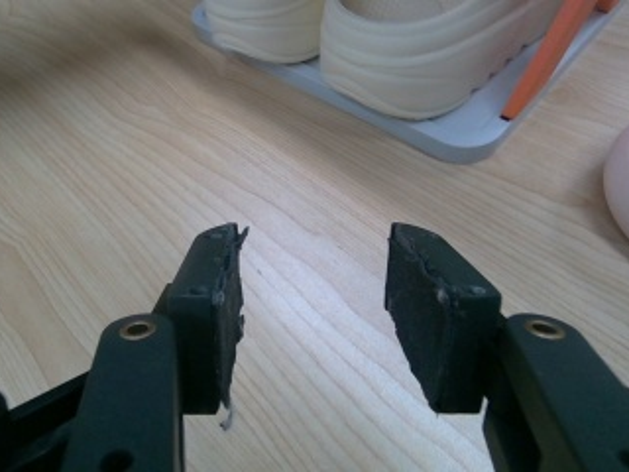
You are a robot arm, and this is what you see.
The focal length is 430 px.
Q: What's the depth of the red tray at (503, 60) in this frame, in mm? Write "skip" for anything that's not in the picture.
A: skip
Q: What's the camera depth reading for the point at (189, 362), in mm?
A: 73
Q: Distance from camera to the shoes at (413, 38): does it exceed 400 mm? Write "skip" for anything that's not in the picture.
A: Nope.
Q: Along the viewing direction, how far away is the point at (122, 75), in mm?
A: 301
